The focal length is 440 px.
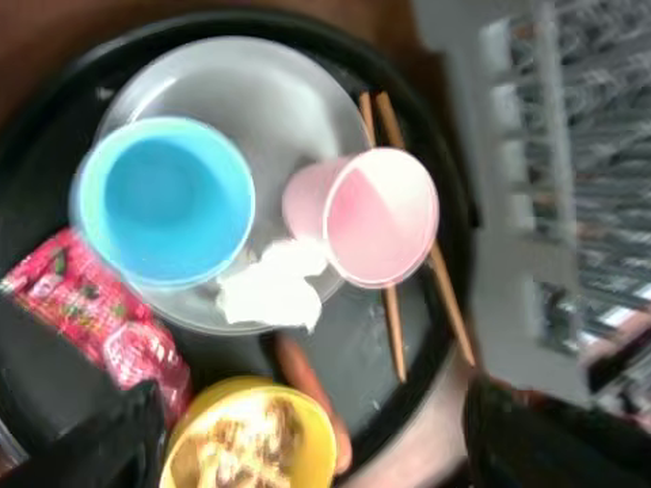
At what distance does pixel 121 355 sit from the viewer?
0.27 metres

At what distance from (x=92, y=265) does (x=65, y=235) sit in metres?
0.02

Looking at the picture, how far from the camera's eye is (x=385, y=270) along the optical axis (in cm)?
25.6

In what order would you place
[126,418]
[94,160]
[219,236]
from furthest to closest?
[219,236] → [94,160] → [126,418]

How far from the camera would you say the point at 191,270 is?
20.9 cm

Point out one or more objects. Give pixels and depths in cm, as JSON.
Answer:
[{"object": "yellow bowl", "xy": [244, 437], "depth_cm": 30.8}, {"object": "blue cup", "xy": [164, 201], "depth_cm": 25.5}, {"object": "plate", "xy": [288, 100], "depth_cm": 29.9}]

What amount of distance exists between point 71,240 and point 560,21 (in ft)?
1.39

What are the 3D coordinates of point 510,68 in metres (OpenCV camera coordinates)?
(0.127, -0.121, 0.304)

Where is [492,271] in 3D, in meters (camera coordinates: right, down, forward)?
(0.143, 0.024, 0.377)

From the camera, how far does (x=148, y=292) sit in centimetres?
26.7

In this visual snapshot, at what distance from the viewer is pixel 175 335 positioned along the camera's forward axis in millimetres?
296

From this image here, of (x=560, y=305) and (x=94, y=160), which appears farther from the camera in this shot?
(x=560, y=305)

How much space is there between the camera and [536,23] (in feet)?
0.89

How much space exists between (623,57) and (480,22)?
189 millimetres

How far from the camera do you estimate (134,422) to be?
0.08 metres

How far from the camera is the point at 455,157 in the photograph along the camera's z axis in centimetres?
36.0

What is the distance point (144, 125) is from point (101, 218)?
0.05m

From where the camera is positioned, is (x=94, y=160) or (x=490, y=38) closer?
(x=94, y=160)
